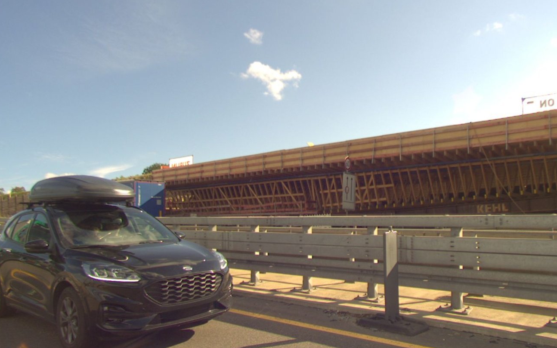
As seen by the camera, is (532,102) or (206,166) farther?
(206,166)

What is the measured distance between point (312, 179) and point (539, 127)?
47.8 ft

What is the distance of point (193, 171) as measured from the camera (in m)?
36.4

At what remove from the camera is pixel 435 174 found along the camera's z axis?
26889mm

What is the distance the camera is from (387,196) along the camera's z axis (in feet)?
87.8

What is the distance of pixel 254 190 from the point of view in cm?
3413

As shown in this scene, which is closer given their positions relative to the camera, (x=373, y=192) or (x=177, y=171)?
(x=373, y=192)

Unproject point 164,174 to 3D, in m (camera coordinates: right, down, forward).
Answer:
(-10.20, 0.04, 39.29)

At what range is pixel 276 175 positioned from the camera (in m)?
30.9

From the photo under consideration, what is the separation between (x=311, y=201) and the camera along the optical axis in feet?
110

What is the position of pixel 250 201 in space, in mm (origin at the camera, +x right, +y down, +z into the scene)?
(-2377, 2280, 36941)

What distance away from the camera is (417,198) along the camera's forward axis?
1022 inches

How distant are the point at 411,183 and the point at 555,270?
2122 centimetres

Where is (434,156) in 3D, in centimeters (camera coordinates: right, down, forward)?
(817, -89, 2230)

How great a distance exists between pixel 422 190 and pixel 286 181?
10269 millimetres

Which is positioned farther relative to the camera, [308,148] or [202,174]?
[202,174]

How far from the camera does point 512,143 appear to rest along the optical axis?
19934 mm

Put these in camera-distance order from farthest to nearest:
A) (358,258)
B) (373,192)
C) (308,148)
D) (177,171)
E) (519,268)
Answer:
(177,171)
(373,192)
(308,148)
(358,258)
(519,268)

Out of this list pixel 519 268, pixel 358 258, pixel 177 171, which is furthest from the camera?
pixel 177 171

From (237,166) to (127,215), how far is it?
85.2 ft

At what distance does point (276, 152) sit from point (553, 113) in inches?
666

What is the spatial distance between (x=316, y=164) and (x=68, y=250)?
22844 mm

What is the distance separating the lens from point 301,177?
30.2 m
